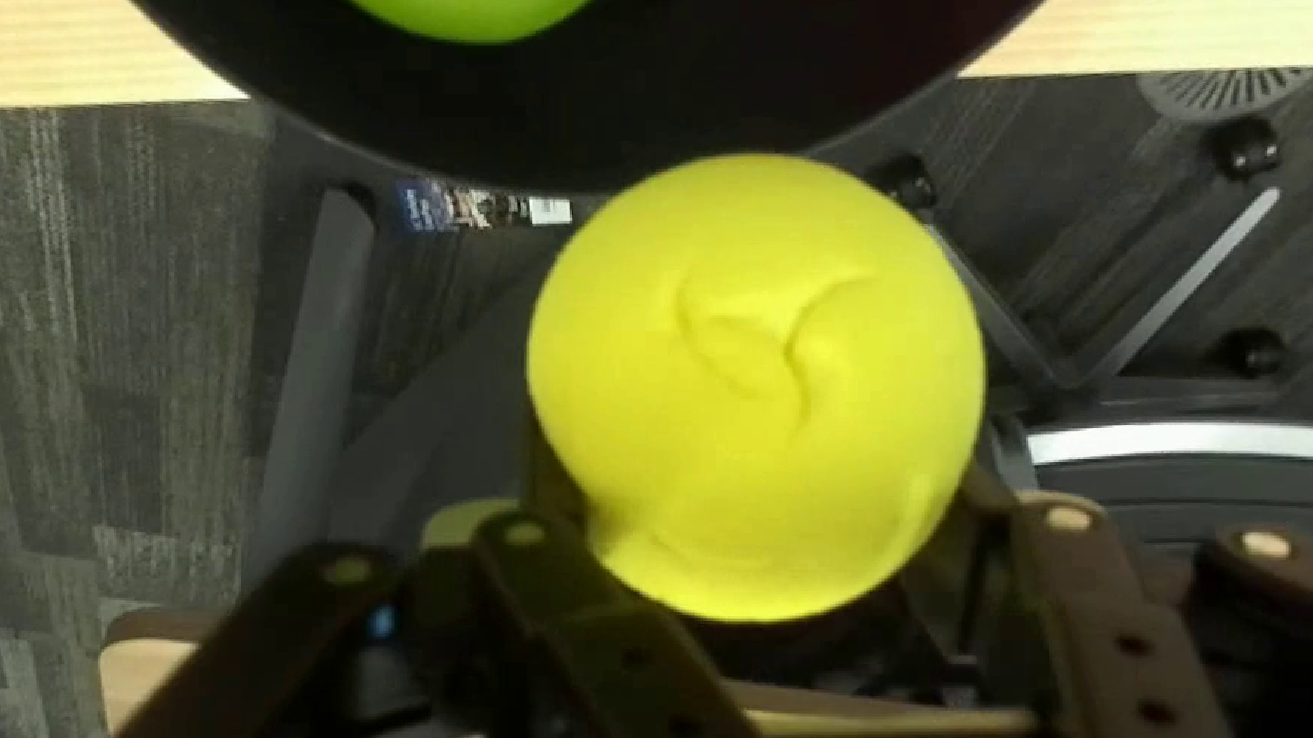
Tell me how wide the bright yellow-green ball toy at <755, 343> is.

6 cm.

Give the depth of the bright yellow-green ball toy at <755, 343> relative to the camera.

14 cm.

